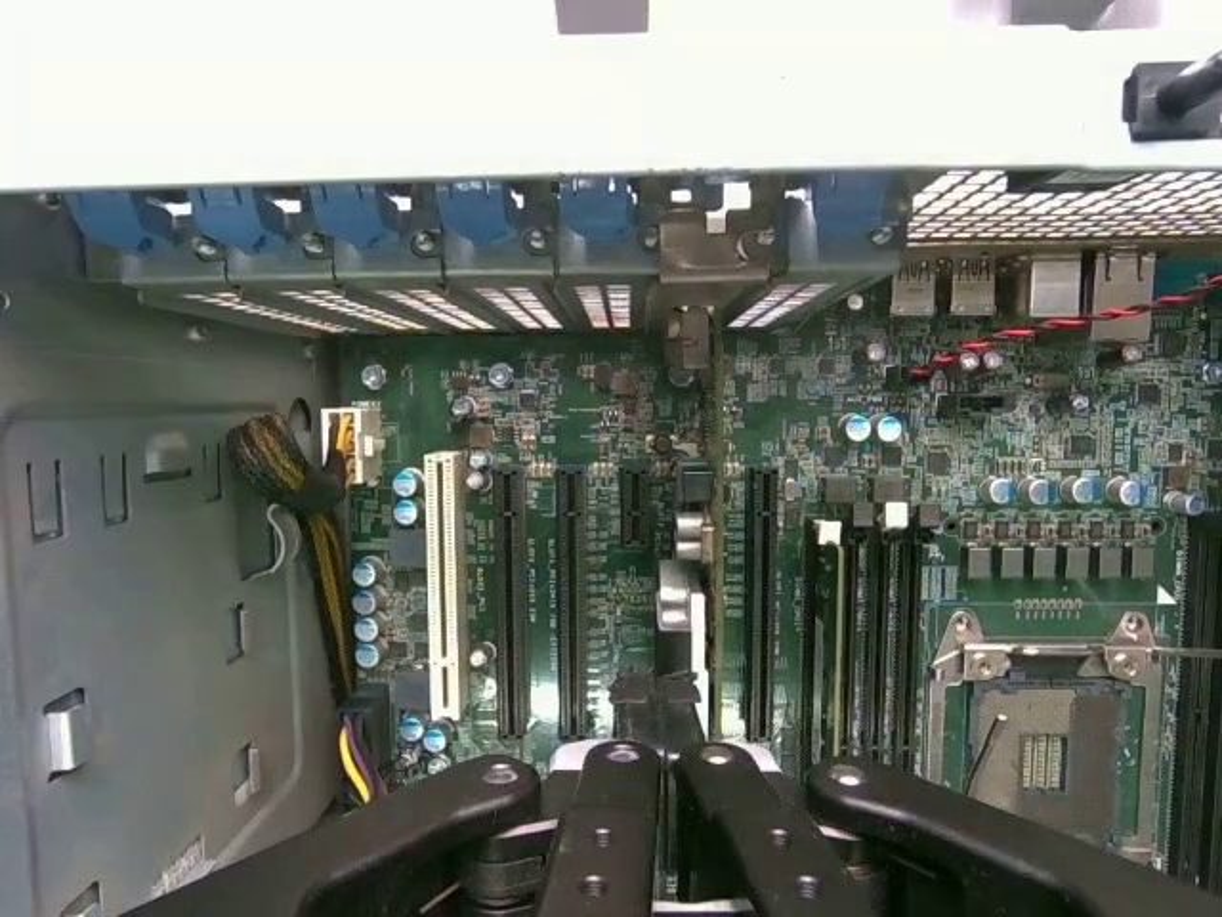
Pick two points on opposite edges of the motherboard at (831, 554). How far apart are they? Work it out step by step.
Real span ≈ 28.0 cm
Opposite edges: (351, 513), (1203, 586)
Span in pixels = √((1203 − 351)² + (586 − 513)²) = 855 px
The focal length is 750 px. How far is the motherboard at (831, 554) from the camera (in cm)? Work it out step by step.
Depth = focal length × real span ÷ span in pixels = 750 × 28.0 ÷ 855 = 24.6 cm
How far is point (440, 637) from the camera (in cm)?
24.1
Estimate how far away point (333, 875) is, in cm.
8.0
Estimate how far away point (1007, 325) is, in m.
0.230
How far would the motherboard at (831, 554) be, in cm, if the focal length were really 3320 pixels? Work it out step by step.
Depth = focal length × real span ÷ span in pixels = 3320 × 28.0 ÷ 855 = 108.7 cm
